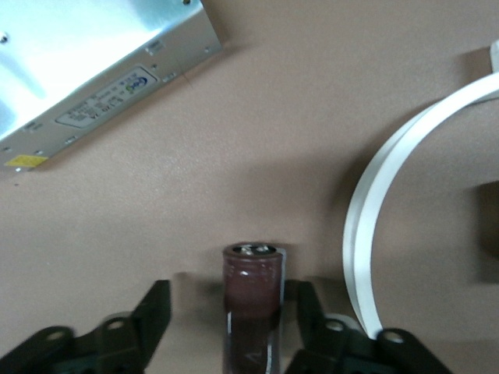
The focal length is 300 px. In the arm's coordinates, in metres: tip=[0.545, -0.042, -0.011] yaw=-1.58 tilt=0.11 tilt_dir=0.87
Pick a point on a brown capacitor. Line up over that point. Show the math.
Brown capacitor: pixel (251, 300)
Going straight down, the gripper lands at: (233, 304)
Error right in the picture ≈ 0.014 m
Error up in the picture ≈ 0.016 m
Picture right, in the arm's axes = (cos(yaw), sin(yaw)) = (cos(-1.58), sin(-1.58)) = (-0.009, -1.000)
Picture up, in the arm's axes = (-sin(yaw), cos(yaw)) = (1.000, -0.009)
Move = error right · picture right + error up · picture up = 0.014 · (-0.009, -1.000) + 0.016 · (1.000, -0.009) = (0.016, -0.014) m
Goal = tip + move = (0.545, -0.042) + (0.016, -0.014) = (0.561, -0.056) m
Distance to move = √(0.016² + (-0.014)²) = 0.021 m
Lined up before the move (within 0.02 m)? 0.021 ≥ 0.02, so no
